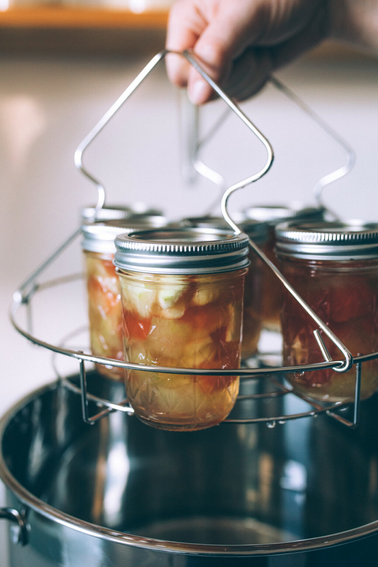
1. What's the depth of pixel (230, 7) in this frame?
Approximately 0.45 metres.
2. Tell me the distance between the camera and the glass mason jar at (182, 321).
Approximately 0.39 metres.
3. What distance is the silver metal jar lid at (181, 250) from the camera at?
Approximately 0.38 metres.
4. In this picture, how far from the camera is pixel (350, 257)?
Approximately 0.42 metres.
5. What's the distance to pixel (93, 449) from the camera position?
Approximately 0.58 metres.
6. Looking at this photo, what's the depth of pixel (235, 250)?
Approximately 0.39 metres.
